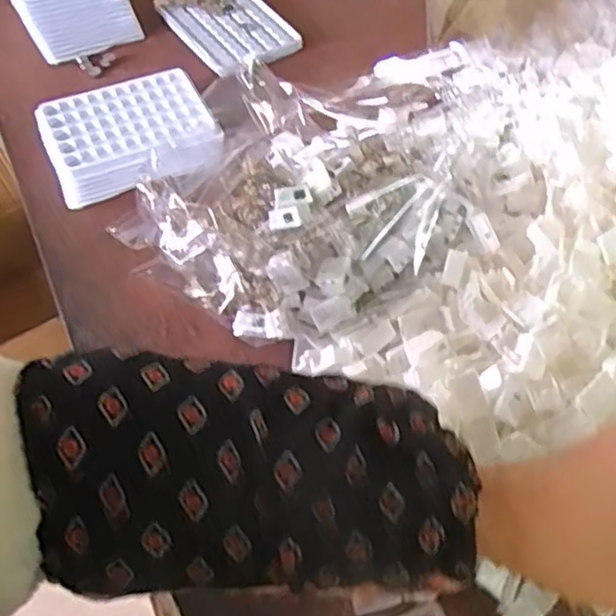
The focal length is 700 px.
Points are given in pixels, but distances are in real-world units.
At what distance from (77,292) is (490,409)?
0.312 metres

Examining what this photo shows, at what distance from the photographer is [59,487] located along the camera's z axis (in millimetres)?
289

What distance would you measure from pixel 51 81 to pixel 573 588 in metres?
0.621

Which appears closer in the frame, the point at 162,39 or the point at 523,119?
the point at 523,119

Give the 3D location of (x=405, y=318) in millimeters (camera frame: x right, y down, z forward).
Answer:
(65, 7, 451)

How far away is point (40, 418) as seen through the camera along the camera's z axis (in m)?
0.302

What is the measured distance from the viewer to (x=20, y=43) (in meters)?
0.706

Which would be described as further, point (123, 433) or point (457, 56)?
point (457, 56)

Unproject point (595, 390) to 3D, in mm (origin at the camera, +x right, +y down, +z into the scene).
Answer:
(170, 48, 398)

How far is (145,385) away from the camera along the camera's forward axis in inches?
12.11

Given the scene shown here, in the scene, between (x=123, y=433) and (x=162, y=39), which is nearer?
(x=123, y=433)

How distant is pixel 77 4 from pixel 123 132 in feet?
0.510

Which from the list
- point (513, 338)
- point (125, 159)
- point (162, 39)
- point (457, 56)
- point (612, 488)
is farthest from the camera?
point (162, 39)

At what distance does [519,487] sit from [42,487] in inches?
7.66

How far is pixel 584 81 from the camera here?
1.956 ft

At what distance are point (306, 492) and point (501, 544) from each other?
0.085 meters

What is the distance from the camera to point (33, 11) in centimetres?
63.5

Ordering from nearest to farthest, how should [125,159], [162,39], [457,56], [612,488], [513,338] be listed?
[612,488], [513,338], [457,56], [125,159], [162,39]

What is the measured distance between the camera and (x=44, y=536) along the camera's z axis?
298 millimetres

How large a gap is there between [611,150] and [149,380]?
1.181 feet

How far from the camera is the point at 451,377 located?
0.410m

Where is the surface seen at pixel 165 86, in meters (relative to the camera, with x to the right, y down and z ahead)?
(-0.122, -0.194, 0.613)

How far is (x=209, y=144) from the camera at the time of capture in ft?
1.856
